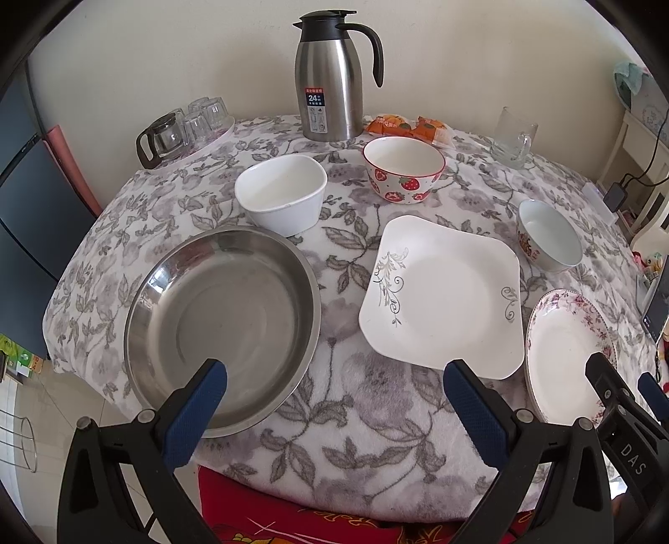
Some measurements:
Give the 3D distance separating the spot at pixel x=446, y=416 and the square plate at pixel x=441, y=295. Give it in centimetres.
12.4 centimetres
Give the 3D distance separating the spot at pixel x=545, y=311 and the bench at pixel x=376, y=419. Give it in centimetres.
22.9 centimetres
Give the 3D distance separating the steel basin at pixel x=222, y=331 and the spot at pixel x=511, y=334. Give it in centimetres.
30.0 centimetres
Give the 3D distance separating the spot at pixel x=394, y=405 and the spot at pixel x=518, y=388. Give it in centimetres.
13.4 centimetres
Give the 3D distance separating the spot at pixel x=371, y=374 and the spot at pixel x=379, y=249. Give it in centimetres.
12.5 centimetres
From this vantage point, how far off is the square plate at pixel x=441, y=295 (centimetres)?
25.4 centimetres
